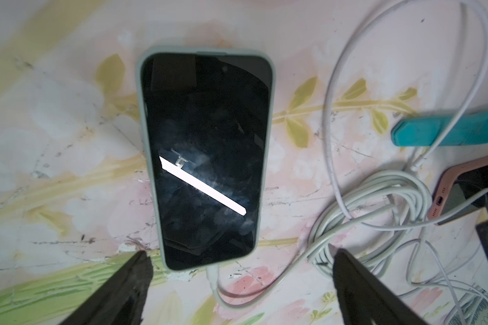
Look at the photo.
Prompt: Gripper-to-phone at column 204, row 90 alignment offset, please.
Response: Left by 20mm; up by 60mm

Prompt: Distance and direction, both horizontal and vertical, from the gripper's aim to the pale green case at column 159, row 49?
Response: Left by 39mm; up by 80mm

Prompt: Estimate how much forward motion is left before the fingertips draw level with the phone at column 204, row 90.
Response: ~49mm

